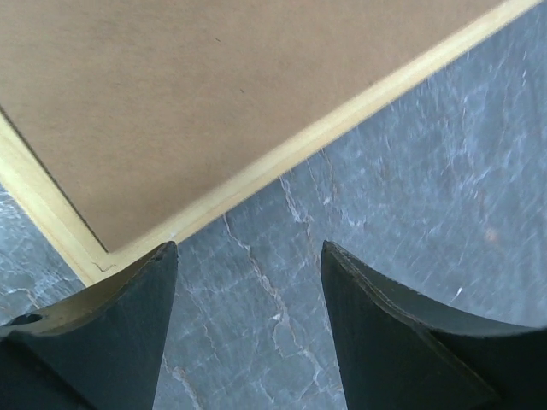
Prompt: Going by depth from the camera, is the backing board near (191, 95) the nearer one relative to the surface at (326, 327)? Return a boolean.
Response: true

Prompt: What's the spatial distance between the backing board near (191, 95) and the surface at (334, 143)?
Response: 9.8 cm

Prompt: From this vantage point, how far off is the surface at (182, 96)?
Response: 15.8 cm

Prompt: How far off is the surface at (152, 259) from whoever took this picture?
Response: 11.7 cm

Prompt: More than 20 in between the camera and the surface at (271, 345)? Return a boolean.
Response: false

